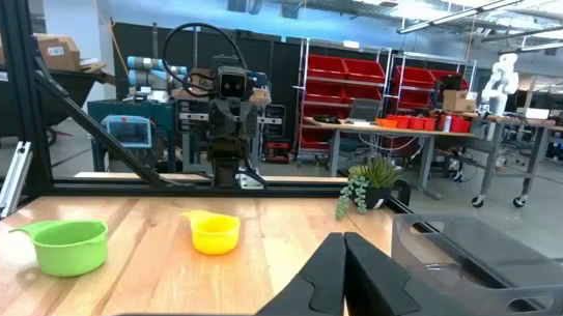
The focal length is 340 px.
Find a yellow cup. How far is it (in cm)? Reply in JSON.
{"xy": [216, 227], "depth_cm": 50.8}
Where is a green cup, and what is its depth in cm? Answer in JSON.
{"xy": [68, 247], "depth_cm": 38.5}
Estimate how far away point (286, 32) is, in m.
4.642
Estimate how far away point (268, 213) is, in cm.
65.6
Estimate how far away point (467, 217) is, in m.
0.501
